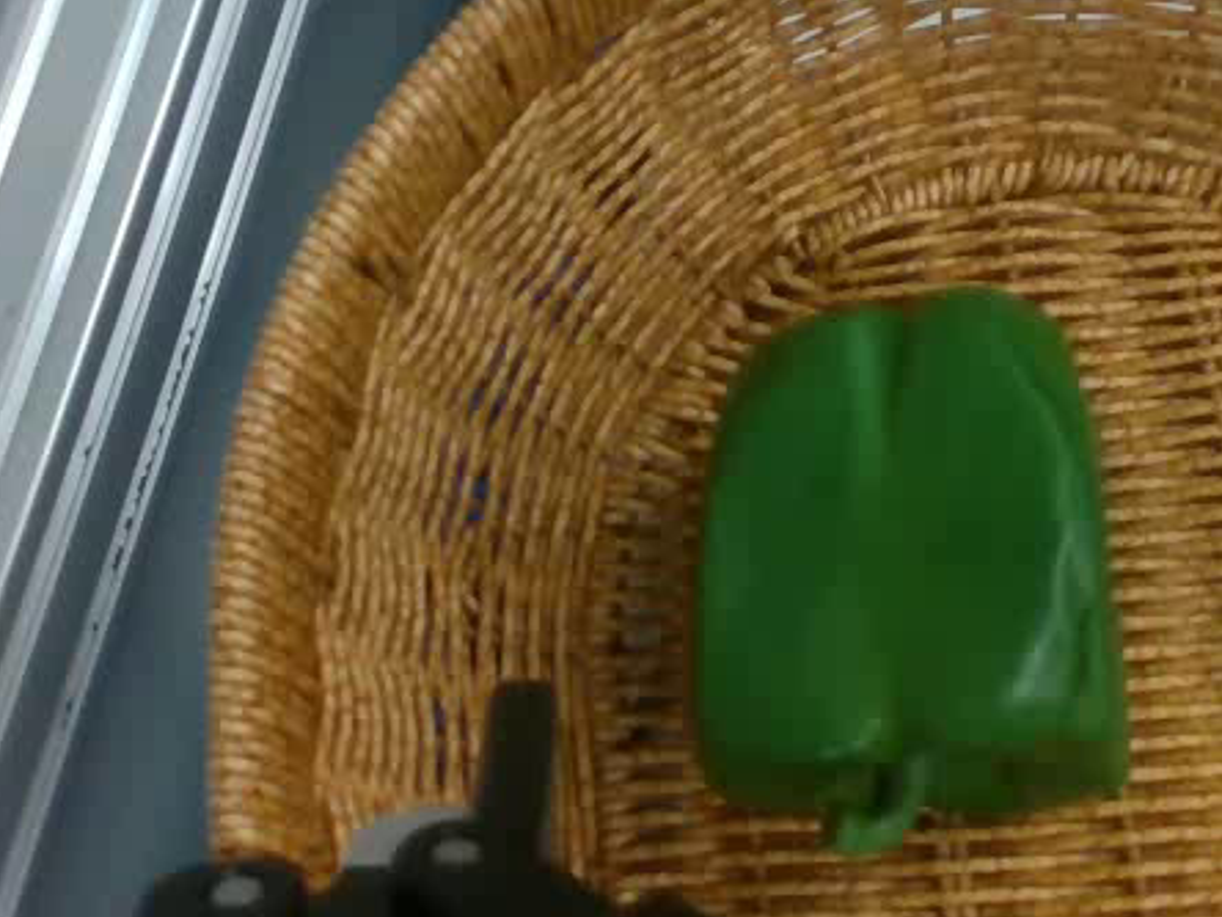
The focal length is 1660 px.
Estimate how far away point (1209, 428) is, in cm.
30.2
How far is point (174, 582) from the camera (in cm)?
47.1
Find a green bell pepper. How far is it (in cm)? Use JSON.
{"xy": [915, 557], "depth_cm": 24.6}
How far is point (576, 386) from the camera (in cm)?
31.8
